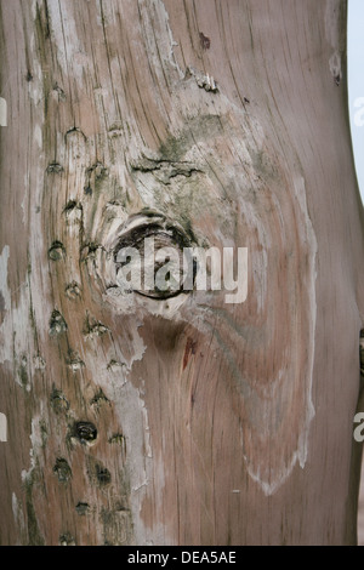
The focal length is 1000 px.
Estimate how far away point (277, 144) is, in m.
0.72
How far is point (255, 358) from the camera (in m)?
0.71
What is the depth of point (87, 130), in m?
0.71
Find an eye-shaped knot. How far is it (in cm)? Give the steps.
Pixel: (154, 257)
Edges: (132, 218), (176, 295)
Size in the image = √((176 − 132)² + (295 − 218)²) = 89 px
True size ≈ 6.0 cm
Distance from the camera = focal length × true size ÷ size in the image = 1000 × 6.0 ÷ 89 = 67.4 cm
